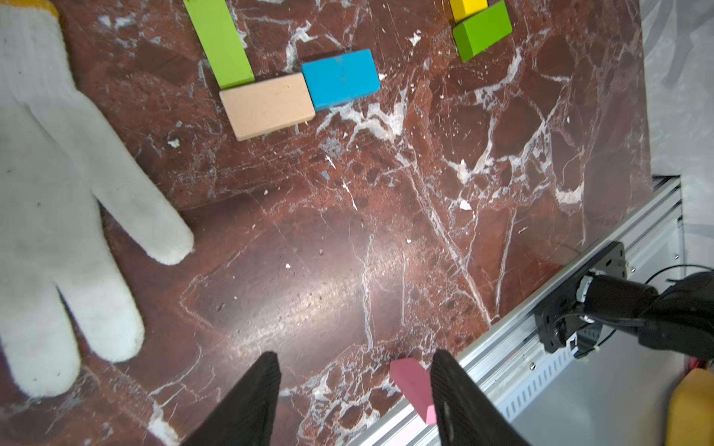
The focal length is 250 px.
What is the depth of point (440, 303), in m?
0.271
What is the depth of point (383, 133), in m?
0.228
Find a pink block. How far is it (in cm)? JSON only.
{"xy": [410, 377], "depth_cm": 23.3}
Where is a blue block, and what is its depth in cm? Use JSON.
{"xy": [343, 79], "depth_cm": 19.5}
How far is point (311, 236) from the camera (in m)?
0.212
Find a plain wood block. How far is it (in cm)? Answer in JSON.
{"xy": [269, 106], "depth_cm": 17.7}
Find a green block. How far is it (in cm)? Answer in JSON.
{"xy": [484, 28], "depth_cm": 24.3}
